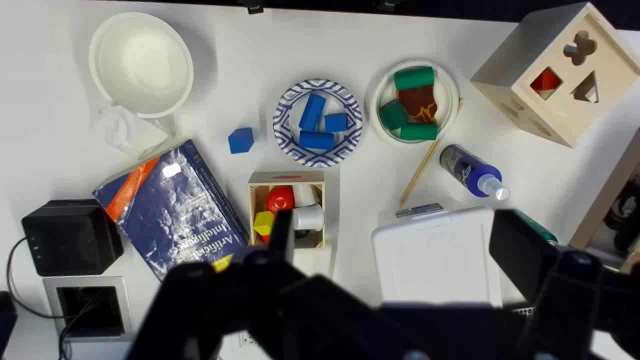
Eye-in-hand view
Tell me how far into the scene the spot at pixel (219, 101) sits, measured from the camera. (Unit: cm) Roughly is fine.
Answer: 64 centimeters
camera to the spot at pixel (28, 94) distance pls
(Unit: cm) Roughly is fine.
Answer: 62 centimeters
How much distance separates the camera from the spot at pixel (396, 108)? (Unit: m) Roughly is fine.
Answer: 0.63 meters
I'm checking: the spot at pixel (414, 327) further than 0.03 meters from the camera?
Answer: yes
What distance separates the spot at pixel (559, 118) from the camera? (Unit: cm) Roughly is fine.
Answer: 54 centimeters
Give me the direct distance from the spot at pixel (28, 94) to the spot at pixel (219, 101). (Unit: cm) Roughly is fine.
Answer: 32 centimeters
